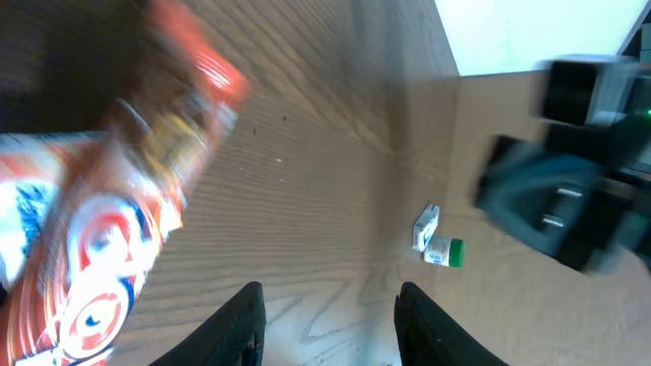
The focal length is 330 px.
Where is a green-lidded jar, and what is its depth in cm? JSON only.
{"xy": [444, 253], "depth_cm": 74.3}
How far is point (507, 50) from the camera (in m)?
0.800
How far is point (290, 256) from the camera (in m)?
0.312
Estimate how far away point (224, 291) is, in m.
0.242
